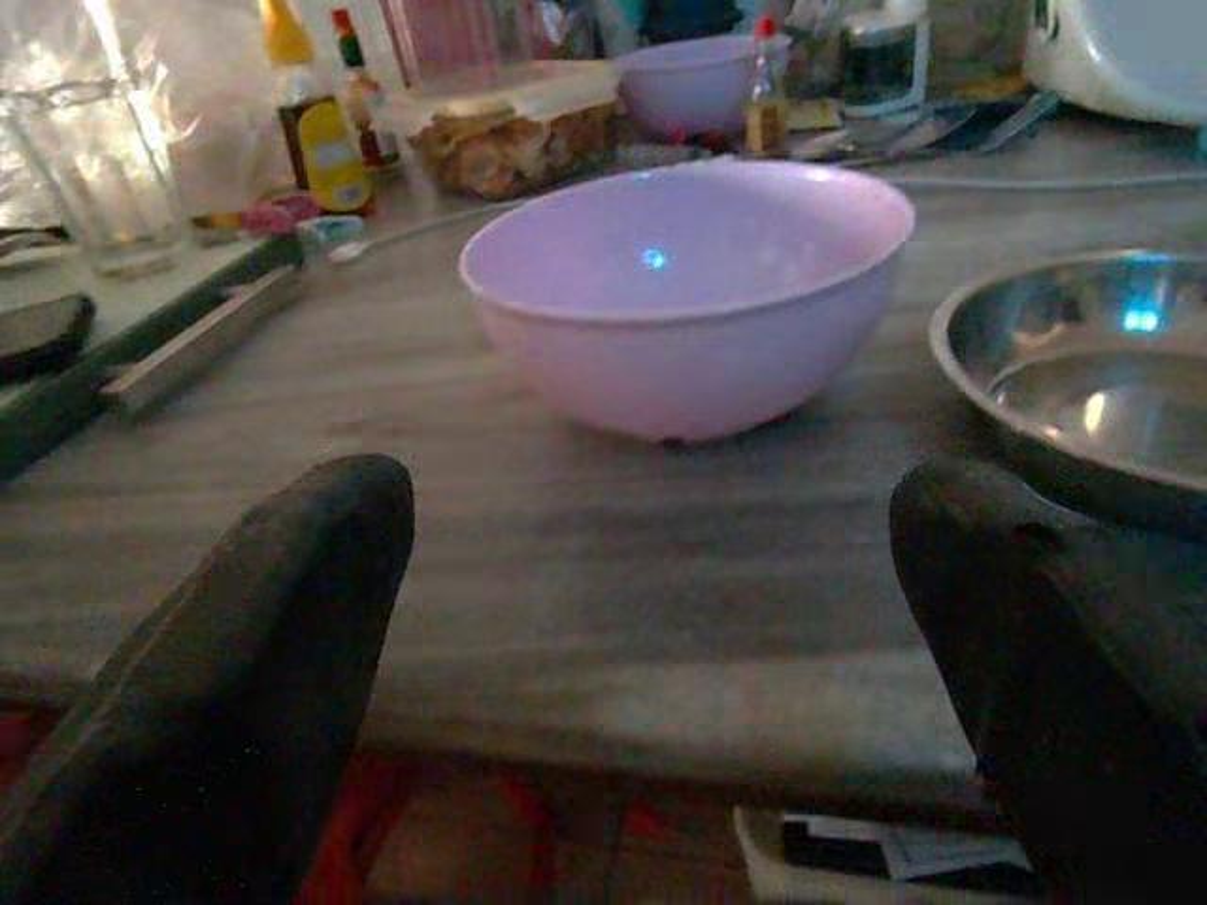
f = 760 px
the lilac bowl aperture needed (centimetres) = 11.6
